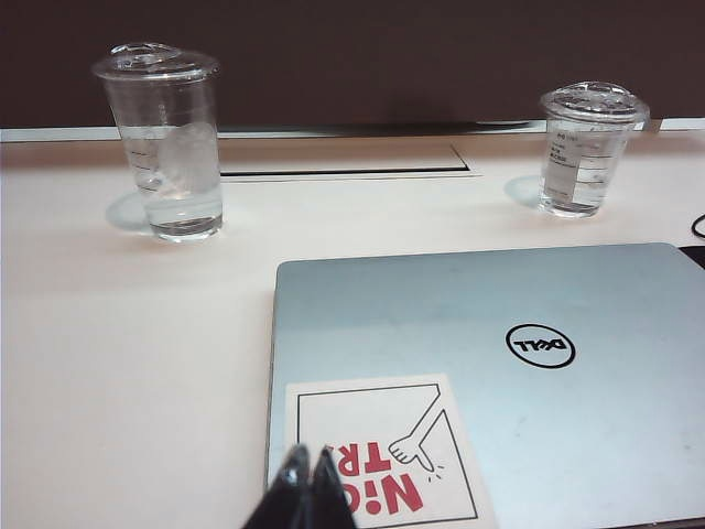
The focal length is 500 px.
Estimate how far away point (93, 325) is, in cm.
35.3
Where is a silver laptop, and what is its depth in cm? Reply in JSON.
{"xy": [568, 349], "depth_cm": 31.1}
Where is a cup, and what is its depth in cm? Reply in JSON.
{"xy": [158, 85], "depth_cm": 37.6}
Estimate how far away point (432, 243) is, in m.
0.459
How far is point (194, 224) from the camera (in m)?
0.449
